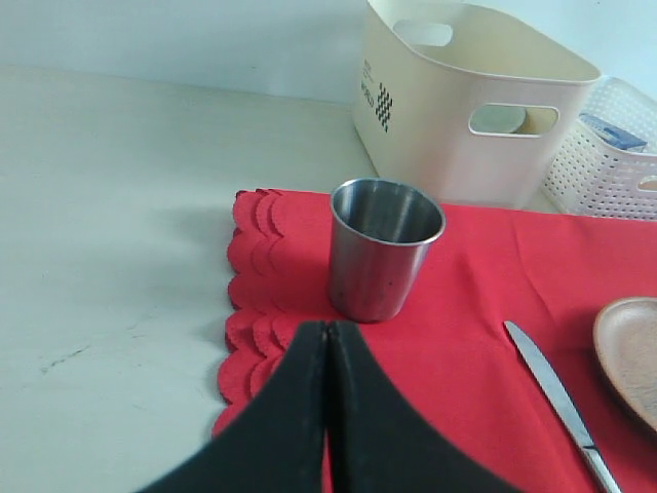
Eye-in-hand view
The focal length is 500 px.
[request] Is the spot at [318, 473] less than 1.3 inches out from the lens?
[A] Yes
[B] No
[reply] B
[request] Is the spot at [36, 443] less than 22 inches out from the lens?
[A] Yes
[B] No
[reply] A
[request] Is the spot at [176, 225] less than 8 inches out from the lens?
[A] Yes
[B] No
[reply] B
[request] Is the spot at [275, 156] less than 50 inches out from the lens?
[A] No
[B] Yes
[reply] B
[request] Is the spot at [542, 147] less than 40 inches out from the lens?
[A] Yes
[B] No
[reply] A
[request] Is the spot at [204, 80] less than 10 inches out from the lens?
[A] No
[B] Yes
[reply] A
